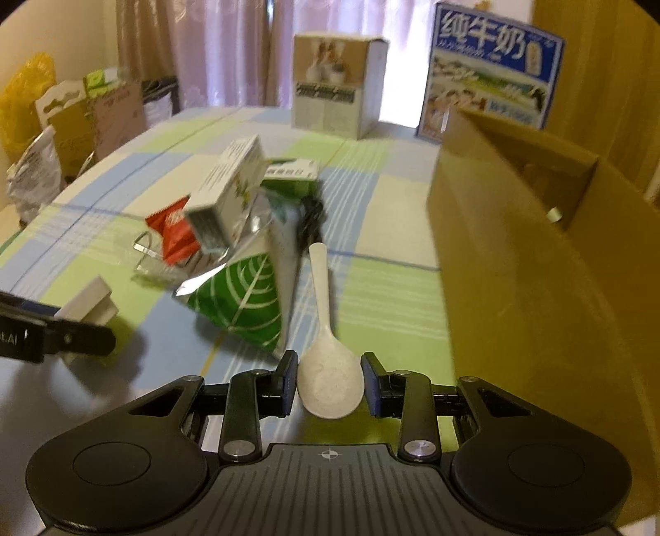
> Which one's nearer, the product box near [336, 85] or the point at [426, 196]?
The point at [426, 196] is closest.
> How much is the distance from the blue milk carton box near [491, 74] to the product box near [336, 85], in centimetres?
Best guess: 26 cm.
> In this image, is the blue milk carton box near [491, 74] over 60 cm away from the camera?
No.
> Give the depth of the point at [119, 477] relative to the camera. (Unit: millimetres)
Approximately 40 mm.
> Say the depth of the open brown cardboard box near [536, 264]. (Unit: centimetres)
It's roughly 11 cm from the lens.
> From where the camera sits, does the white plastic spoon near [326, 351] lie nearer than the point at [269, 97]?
Yes.
